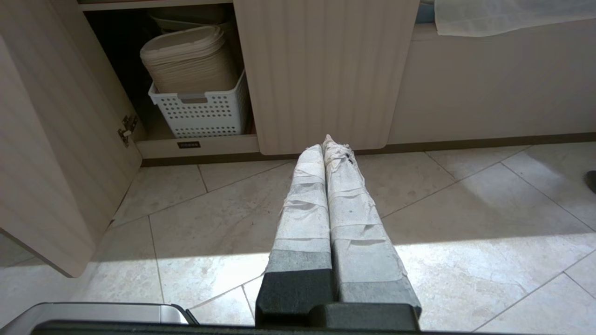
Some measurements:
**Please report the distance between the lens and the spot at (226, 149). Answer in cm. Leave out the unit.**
98.6

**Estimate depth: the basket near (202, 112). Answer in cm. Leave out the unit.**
89.5

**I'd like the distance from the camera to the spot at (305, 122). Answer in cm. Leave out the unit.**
89.3

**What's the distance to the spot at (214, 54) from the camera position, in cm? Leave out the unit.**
79.5

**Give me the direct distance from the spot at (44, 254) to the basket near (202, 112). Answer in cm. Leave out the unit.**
51.1

